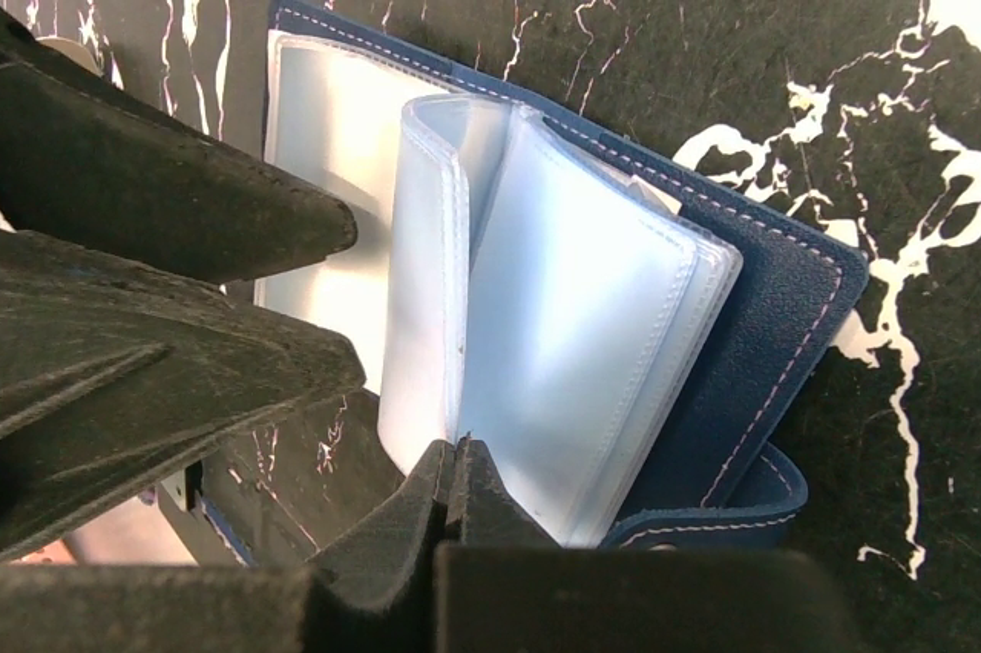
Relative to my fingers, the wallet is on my right.
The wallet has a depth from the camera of 0.14 metres.
